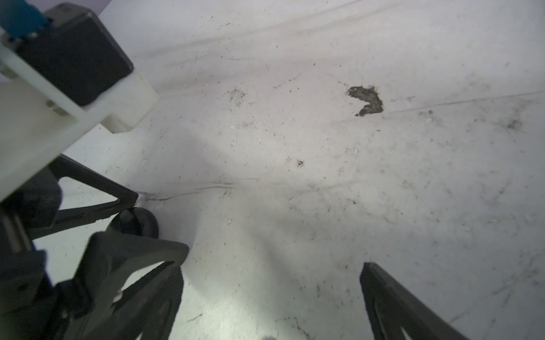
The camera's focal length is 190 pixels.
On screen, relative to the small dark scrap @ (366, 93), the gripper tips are lower.
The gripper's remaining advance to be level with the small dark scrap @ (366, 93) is 10.5 cm.
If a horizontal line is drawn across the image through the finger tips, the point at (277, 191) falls above it.
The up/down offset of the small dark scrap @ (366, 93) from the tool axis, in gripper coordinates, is 6.7 cm up.
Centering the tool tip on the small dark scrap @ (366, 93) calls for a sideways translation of 7.9 cm right.
